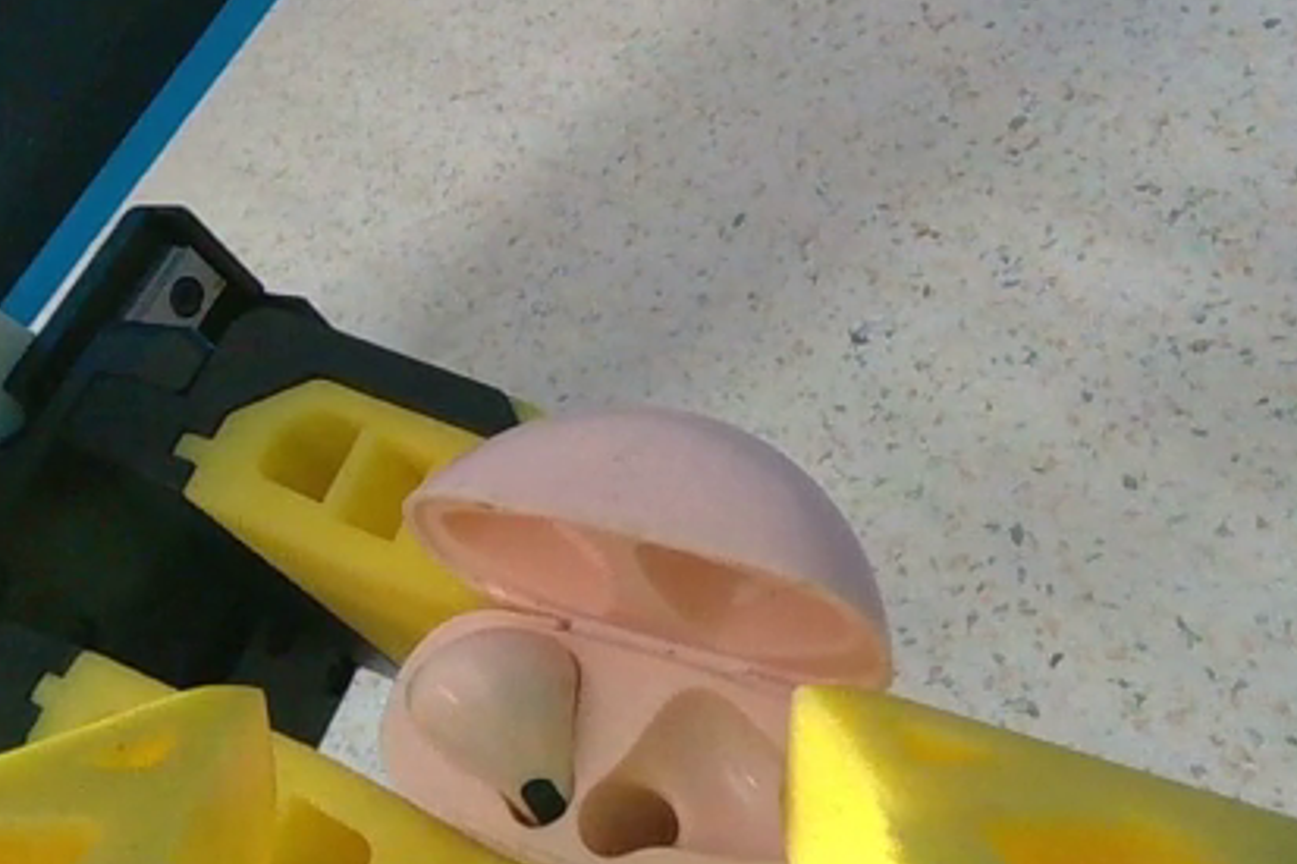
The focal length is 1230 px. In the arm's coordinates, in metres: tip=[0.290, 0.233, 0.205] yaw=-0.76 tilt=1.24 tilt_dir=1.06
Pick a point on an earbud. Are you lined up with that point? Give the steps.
Earbud: pixel (491, 699)
Spot straight below the gripper: (645, 804)
Error right in the picture ~ -0.010 m
Error up in the picture ~ 0.009 m
Picture right, in the arm's axes = (cos(yaw), sin(yaw)) = (cos(-0.76), sin(-0.76)) = (0.725, -0.689)
Picture up, in the arm's axes = (-sin(yaw), cos(yaw)) = (0.689, 0.725)
Move = error right * picture right + error up * picture up = -0.010 * (0.725, -0.689) + 0.009 * (0.689, 0.725) = (-0.001, 0.013) m
Target = tip + move = (0.290, 0.233) + (-0.001, 0.013) = (0.289, 0.246) m
Length of the move = sqrt((-0.001)**2 + 0.013**2) = 0.013 m
Lined up (within 0.02 m)? 0.013 < 0.02, so yes
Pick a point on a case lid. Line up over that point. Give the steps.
Case lid: pixel (661, 526)
Spot straight below the gripper: (645, 804)
Error right in the picture ~ 0.012 m
Error up in the picture ~ 0.017 m
Picture right, in the arm's axes = (cos(yaw), sin(yaw)) = (cos(-0.76), sin(-0.76)) = (0.725, -0.689)
Picture up, in the arm's axes = (-sin(yaw), cos(yaw)) = (0.689, 0.725)
Move = error right * picture right + error up * picture up = 0.012 * (0.725, -0.689) + 0.017 * (0.689, 0.725) = (0.020, 0.004) m
Target = tip + move = (0.290, 0.233) + (0.020, 0.004) = (0.310, 0.237) m
Length of the move = sqrt(0.020**2 + 0.004**2) = 0.02040 m
Lined up to begin with (within 0.02 m)? 0.02040 >= 0.02, so no
